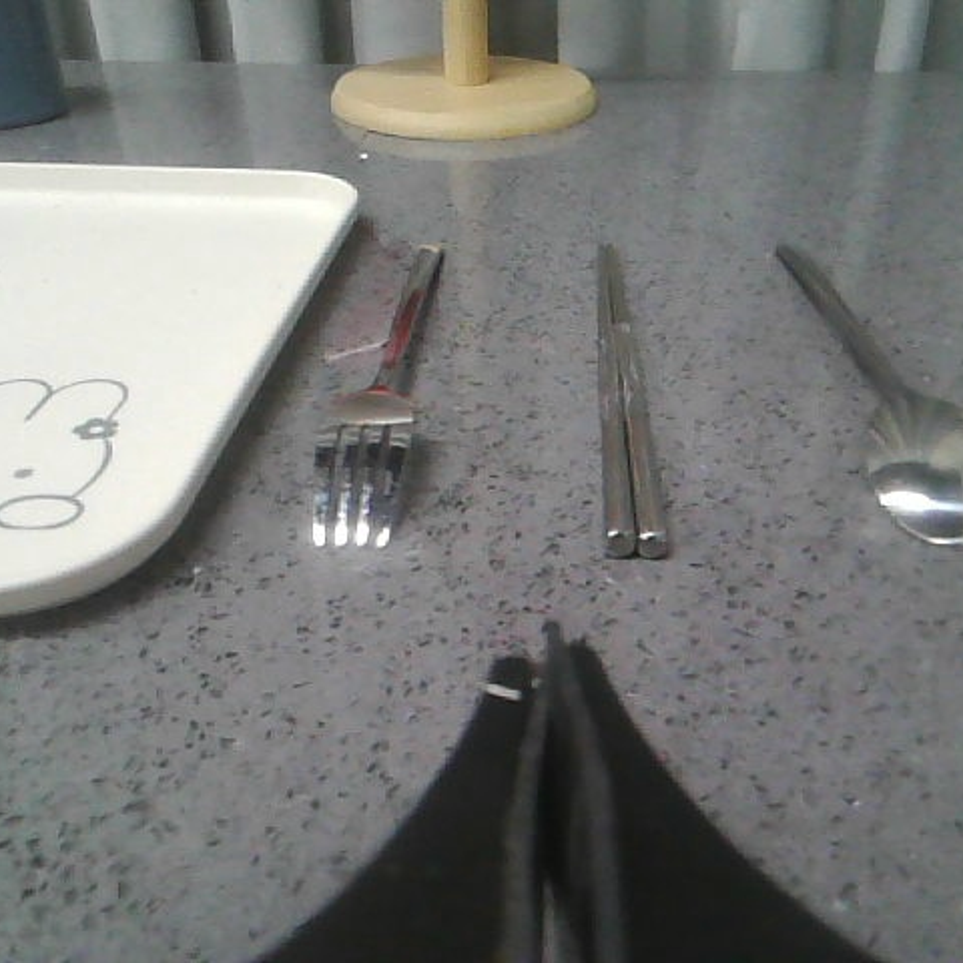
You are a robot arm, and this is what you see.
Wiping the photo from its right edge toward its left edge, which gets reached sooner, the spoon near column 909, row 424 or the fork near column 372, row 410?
The spoon.
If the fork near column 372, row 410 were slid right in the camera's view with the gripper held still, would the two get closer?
Yes.
